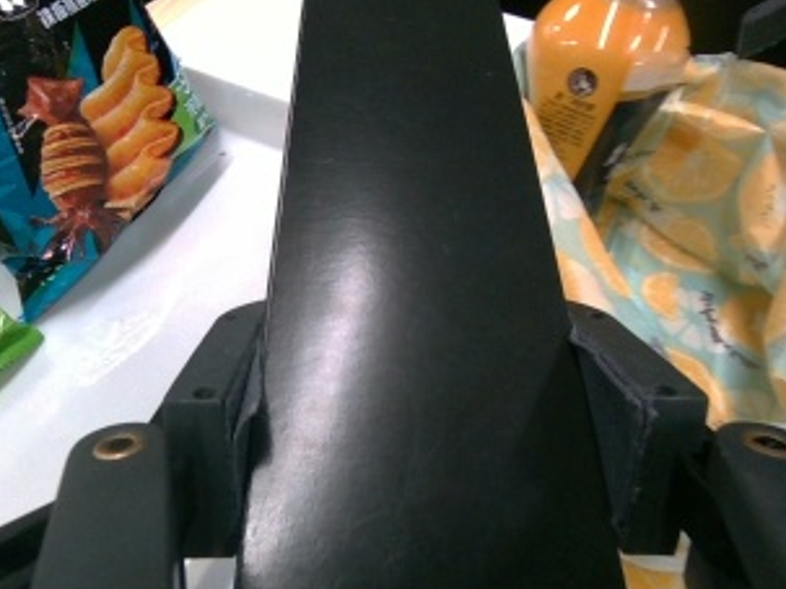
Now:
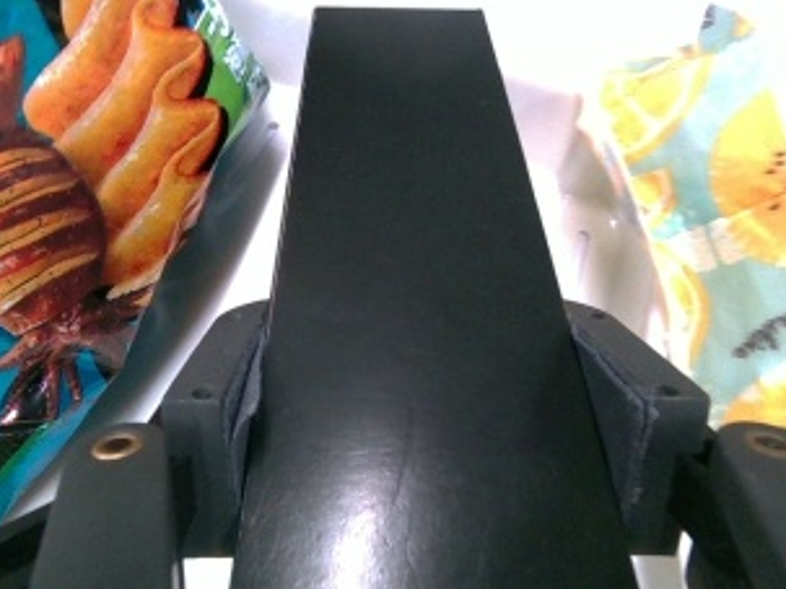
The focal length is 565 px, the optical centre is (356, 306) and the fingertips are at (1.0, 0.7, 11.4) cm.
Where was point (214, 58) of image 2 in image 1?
[178, 103]
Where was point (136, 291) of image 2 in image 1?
[119, 208]
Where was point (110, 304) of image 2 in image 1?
[105, 210]
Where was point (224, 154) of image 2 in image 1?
[180, 155]
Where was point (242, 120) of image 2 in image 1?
[193, 140]
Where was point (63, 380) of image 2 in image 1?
[77, 243]
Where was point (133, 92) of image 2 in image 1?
[131, 109]
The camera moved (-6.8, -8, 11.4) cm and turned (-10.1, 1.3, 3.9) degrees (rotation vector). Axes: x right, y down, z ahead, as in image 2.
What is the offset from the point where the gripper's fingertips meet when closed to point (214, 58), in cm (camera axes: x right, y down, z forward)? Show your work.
In image 1: (178, 103)
Lens distortion: small
Corrected for the turn = (178, 103) rotated by (10.1, -1.3, -3.9) degrees = (130, -6)
Disparity in x = 130 - 214 = -84 px
Pixels from centre = 130 - 356 = -226 px
Depth = (focal length * move right - pixels from centre * move ahead) / disparity = (565 * (-6.8) - (-226) * 11.4) / (-84) = (-3842 - (-2576.4)) / (-84) = -1265.6 / (-84) = 15.1 cm
Right of the camera = (x - centre x) * depth / focal length = (214 - 356) * 15.1 / 565 = -3.8 cm
Down from the camera = (y - centre y) * depth / focal length = (58 - 306) * 15.1 / 565 = -6.6 cm
From the fingertips = (right, down, depth) - fingertips = (-3.8, -6.6, 15.1) - (1.0, 0.7, 11.4) = (-4.8, -7.3, 3.7) cm
If I closed now, would that point be between the fingertips? no
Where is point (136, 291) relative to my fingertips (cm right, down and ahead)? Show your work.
In image 1: (119, 208)
Lens distortion: small
Corrected for the turn = (119, 208) rotated by (10.1, -1.3, -3.9) degrees = (82, 118)
Disparity in y = 118 - 291 = -173 px
Pixels from centre = 118 - 306 = -188 px
Depth = (focal length * move down - pixels from centre * move ahead) / disparity = (565 * (-8) - (-188) * 11.4) / (-173) = (-4520 - (-2143.2)) / (-173) = -2376.8 / (-173) = 13.7 cm
Right of the camera = (x - centre x) * depth / focal length = (136 - 356) * 13.7 / 565 = -5.3 cm
Down from the camera = (y - centre y) * depth / focal length = (291 - 306) * 13.7 / 565 = -0.4 cm
From the fingertips = (right, down, depth) - fingertips = (-5.3, -0.4, 13.7) - (1.0, 0.7, 11.4) = (-6.3, -1.1, 2.3) cm
If I closed now, would that point be between the fingertips? no
